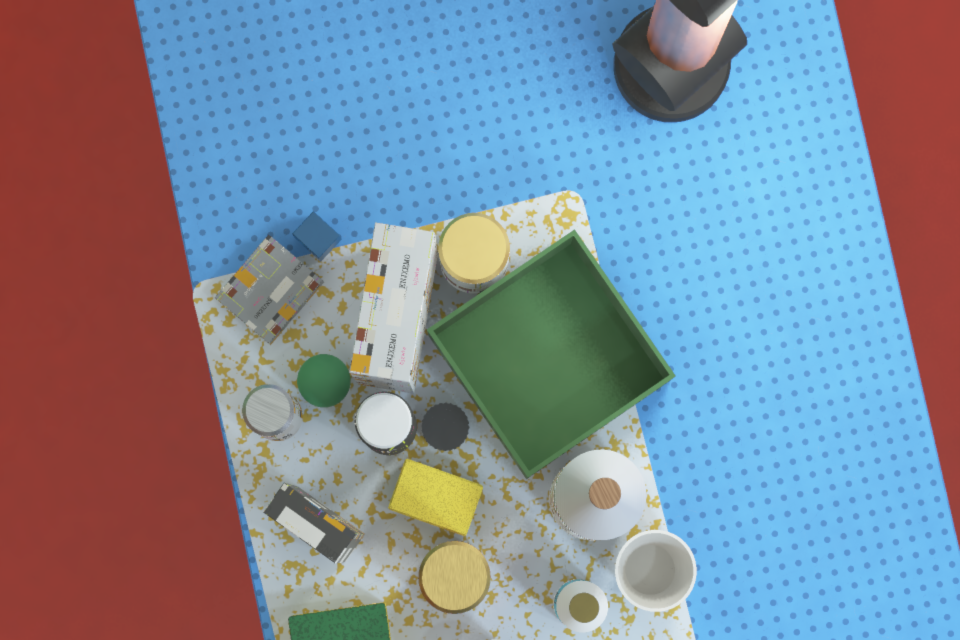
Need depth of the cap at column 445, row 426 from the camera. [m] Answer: 2.66
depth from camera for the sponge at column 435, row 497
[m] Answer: 2.64
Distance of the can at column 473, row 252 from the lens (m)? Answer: 2.58
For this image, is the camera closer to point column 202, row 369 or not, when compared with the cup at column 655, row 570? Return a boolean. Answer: false
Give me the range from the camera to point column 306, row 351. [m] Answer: 2.68
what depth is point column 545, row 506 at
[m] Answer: 2.67
